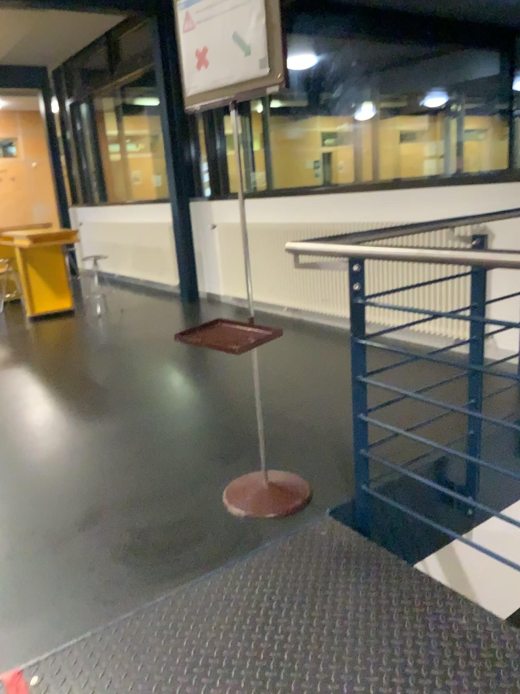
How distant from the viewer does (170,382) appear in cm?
379

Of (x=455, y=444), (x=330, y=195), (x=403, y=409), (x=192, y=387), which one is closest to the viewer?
(x=455, y=444)

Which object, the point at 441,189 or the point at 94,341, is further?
the point at 94,341

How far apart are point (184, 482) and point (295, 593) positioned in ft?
2.79

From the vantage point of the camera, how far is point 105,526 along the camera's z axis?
7.11 feet

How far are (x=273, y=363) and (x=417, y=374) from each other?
3.94 feet

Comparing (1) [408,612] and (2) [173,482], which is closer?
(1) [408,612]

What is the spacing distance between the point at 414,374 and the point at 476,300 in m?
1.21

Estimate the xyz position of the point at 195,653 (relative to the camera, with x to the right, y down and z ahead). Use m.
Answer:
(-0.17, 0.83, 1.53)

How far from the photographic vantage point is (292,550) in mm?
1954

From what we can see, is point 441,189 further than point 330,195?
No

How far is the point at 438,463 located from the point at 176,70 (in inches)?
72.2

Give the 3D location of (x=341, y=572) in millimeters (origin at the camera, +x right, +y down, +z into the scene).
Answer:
(259, 731, 1823)

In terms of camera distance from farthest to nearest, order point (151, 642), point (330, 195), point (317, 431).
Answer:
point (330, 195)
point (317, 431)
point (151, 642)

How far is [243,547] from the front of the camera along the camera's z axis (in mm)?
1985

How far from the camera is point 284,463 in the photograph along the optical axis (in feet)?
8.38

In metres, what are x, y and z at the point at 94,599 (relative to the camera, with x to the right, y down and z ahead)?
(-0.50, 0.79, 1.77)

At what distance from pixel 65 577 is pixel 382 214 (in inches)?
130

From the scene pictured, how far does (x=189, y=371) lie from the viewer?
3965mm

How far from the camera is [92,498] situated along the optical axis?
2.37m

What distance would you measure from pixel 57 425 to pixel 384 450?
5.89ft

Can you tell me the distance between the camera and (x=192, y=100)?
6.70ft

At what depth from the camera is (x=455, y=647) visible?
1484 mm
